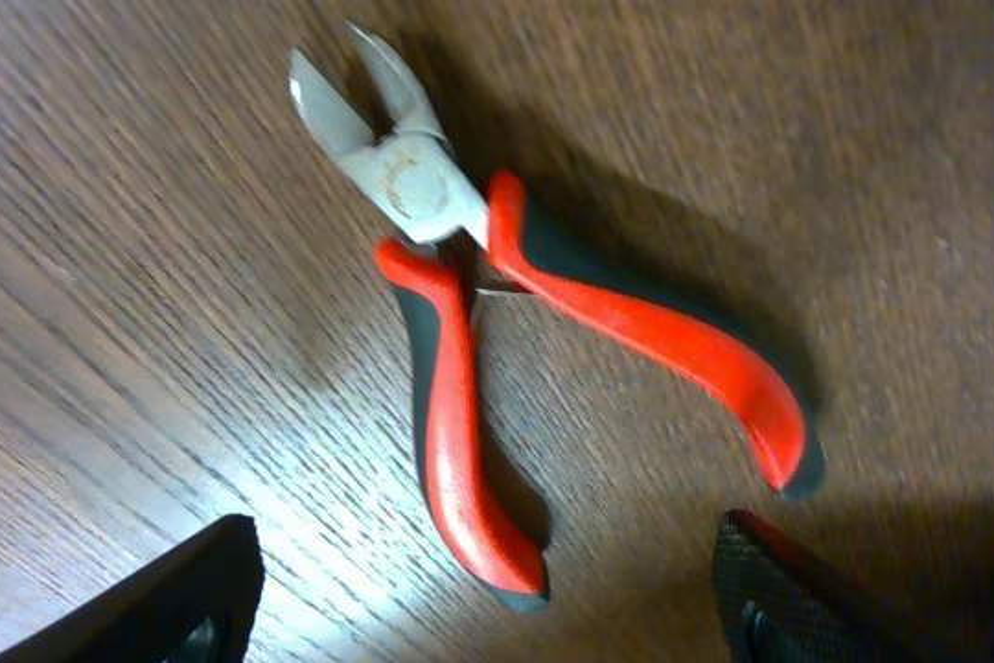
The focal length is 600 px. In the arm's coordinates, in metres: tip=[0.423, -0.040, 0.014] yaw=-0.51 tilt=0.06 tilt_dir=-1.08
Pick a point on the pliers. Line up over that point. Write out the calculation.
Pliers: pixel (402, 168)
Going straight down, the gripper lands at: (482, 483)
Error right in the image ≈ -0.012 m
Error up in the image ≈ 0.055 m
Image right, in the arm's axes = (cos(yaw), sin(yaw)) = (cos(-0.51), sin(-0.51)) = (0.873, -0.488)
Image up, in the arm's axes = (-sin(yaw), cos(yaw)) = (0.488, 0.873)
Move = error right × image right + error up × image up = -0.012 × (0.873, -0.488) + 0.055 × (0.488, 0.873) = (0.016, 0.054) m
Goal = tip + move = (0.423, -0.040) + (0.016, 0.054) = (0.439, 0.014) m
Length of the move = √(0.016² + 0.054²) = 0.056 m
Lined up before moving (within 0.02 m)? 0.056 ≥ 0.02, so no
